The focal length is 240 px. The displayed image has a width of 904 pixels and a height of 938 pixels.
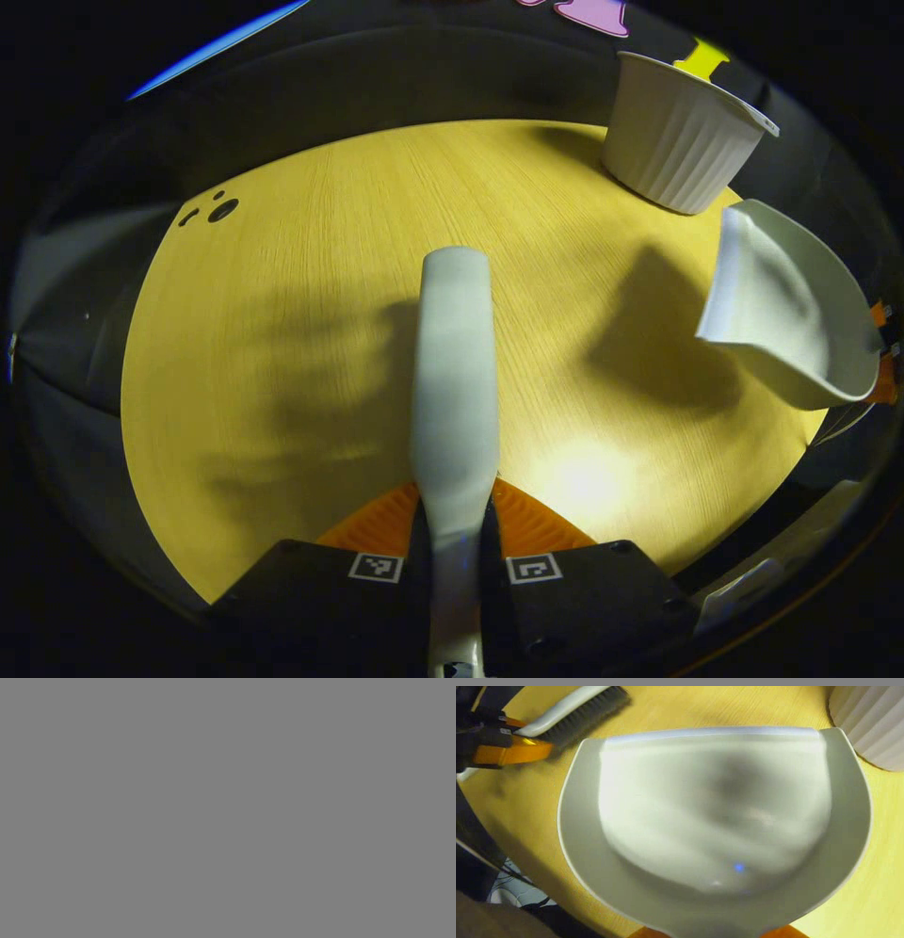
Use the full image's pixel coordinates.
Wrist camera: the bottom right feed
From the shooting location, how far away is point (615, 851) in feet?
0.549

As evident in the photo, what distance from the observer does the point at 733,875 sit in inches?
5.96

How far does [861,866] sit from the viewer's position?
20.0 centimetres

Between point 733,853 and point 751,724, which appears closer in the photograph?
point 733,853

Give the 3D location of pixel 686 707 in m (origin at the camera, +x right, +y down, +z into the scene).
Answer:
(0.004, -0.169, 0.299)

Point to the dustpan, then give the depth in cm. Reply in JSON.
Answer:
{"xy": [716, 825], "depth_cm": 16.5}

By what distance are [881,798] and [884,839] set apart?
63 millimetres

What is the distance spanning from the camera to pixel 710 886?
151mm

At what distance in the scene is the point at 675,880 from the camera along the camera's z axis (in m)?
0.156

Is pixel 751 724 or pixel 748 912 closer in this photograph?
pixel 748 912

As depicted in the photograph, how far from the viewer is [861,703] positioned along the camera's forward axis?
185 millimetres

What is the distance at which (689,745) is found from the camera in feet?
0.564

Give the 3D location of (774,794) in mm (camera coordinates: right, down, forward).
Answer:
(69, -15, 159)

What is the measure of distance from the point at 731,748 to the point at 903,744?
0.219 meters

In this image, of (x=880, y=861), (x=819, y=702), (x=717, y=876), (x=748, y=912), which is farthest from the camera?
(x=819, y=702)

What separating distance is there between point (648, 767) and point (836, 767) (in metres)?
0.149

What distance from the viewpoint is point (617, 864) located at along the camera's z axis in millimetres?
159

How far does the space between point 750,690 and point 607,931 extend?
0.421 metres
